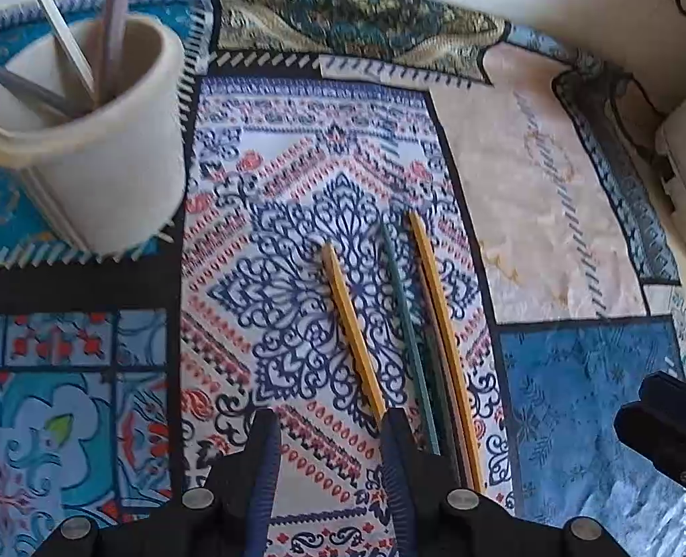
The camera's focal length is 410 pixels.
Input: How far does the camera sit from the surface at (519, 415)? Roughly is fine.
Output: 207 millimeters
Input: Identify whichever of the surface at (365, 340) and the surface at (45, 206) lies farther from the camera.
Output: the surface at (365, 340)
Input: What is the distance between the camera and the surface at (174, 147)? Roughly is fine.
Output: 177 millimeters
